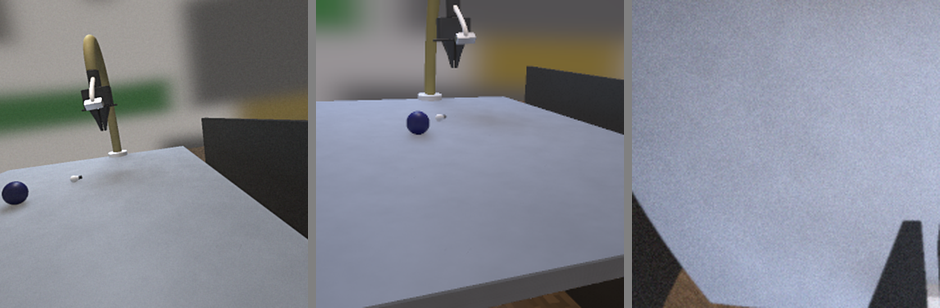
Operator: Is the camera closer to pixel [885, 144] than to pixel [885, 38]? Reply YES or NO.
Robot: NO.
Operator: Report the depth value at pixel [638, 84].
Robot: 11.1 inches.
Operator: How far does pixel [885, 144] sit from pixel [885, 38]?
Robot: 3.2 inches.
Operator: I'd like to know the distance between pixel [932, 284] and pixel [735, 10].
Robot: 12.6 inches.
